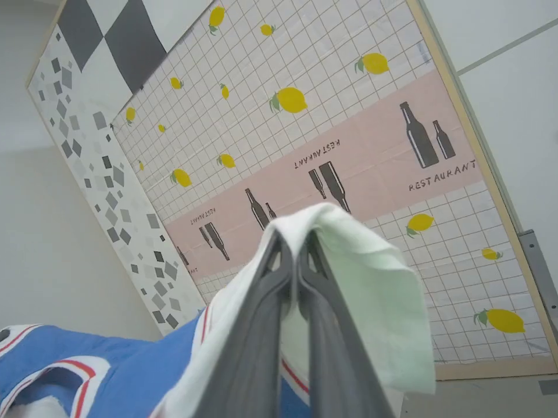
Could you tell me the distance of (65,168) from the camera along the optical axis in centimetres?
175.2

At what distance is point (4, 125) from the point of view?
159.6cm

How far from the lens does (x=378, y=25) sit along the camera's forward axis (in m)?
0.711

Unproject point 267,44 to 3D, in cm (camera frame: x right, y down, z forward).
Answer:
(-3.3, -50.1, 86.2)

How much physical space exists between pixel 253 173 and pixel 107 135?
81.6 centimetres

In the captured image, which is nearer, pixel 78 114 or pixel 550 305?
pixel 550 305

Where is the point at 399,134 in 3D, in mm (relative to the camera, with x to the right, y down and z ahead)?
(326, -201, 767)

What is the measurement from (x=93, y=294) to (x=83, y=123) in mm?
1019

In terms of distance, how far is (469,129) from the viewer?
2.246ft

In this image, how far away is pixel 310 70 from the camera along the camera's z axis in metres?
0.827

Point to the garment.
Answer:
(133, 365)

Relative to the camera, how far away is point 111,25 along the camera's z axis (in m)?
1.126

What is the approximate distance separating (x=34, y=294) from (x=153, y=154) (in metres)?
1.136

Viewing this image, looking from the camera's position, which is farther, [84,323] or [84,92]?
[84,323]

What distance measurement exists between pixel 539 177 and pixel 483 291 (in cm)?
37.2

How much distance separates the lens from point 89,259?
1.760 m

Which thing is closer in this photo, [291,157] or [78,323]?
[291,157]

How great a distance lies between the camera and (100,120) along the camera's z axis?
1.349 metres
